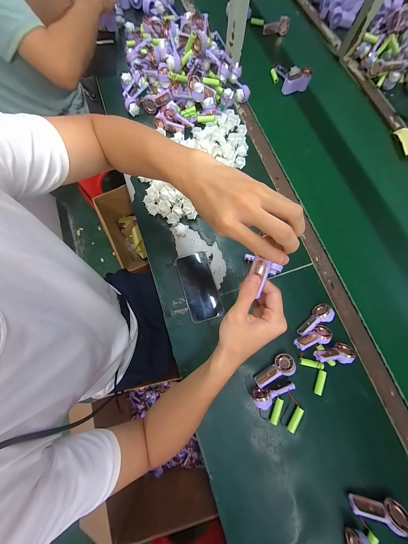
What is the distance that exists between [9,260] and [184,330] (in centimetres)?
32.1

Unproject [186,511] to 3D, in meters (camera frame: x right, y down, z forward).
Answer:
(-0.065, 0.872, 0.662)

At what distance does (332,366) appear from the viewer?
398 millimetres

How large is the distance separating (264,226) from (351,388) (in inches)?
17.74

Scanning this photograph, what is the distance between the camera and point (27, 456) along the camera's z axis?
6.98 inches

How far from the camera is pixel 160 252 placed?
472 mm

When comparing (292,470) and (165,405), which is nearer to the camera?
(165,405)

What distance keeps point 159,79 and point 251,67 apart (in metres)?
0.317

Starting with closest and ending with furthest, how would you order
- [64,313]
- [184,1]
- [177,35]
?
1. [64,313]
2. [177,35]
3. [184,1]

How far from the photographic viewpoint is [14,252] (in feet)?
0.697

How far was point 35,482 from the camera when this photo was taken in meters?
0.175

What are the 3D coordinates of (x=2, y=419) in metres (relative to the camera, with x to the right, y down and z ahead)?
(-0.189, 0.138, 0.170)

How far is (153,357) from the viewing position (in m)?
0.507

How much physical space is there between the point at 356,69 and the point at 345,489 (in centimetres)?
117.4

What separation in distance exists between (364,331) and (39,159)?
677 mm

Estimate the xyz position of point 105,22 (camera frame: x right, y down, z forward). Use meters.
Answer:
(-0.347, -0.880, 0.640)

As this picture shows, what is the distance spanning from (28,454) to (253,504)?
1.367ft

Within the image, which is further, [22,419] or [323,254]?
[323,254]

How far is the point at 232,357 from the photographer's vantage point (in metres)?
0.232

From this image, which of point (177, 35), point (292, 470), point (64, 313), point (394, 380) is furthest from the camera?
point (177, 35)

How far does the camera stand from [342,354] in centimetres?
37.8

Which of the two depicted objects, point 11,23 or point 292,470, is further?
point 11,23

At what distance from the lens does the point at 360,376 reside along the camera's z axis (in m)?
0.399
